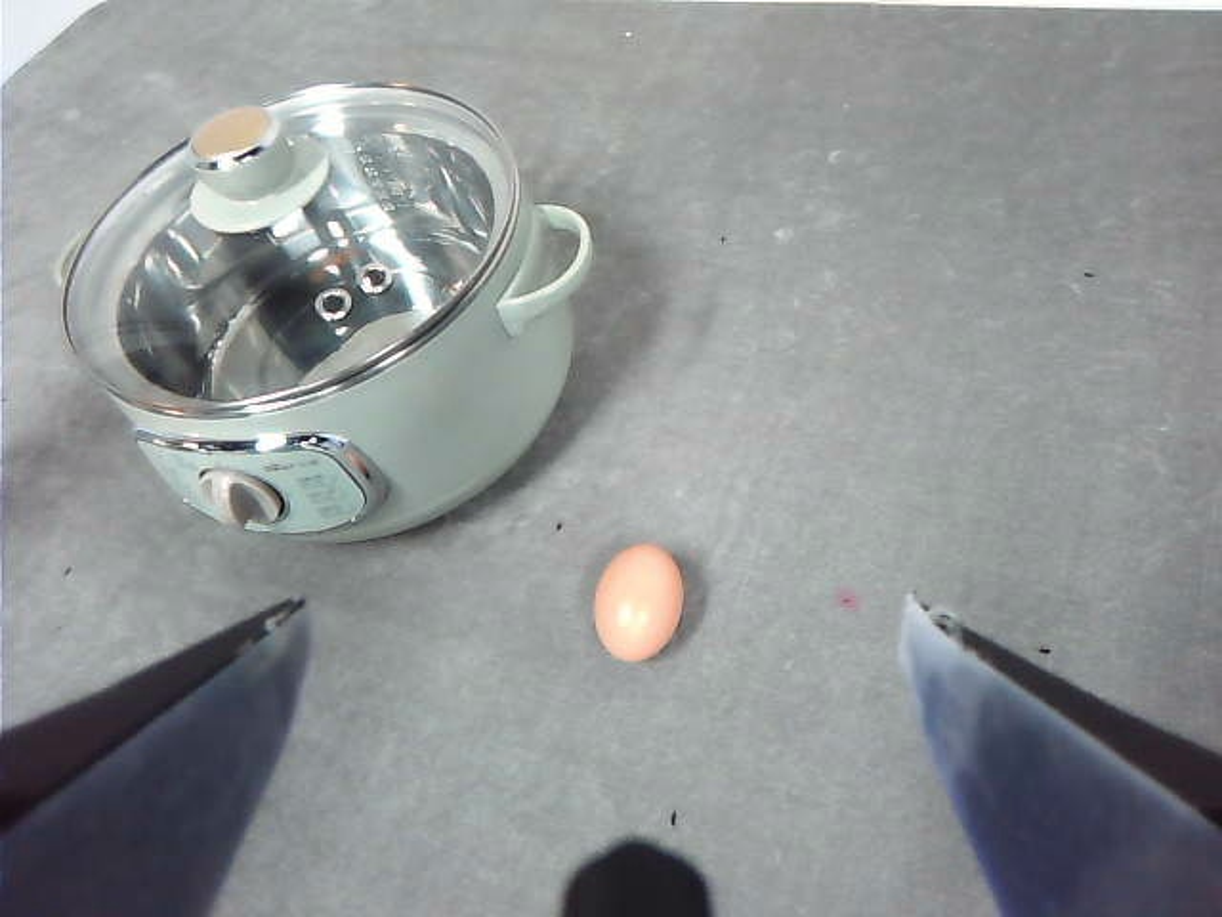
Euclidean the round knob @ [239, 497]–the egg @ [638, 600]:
19.4 cm
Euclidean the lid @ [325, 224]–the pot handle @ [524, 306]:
17.9 cm
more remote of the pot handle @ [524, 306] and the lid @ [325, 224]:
the lid
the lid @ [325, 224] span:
23.6 cm
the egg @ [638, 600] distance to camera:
40.3 cm
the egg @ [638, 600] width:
4.2 cm
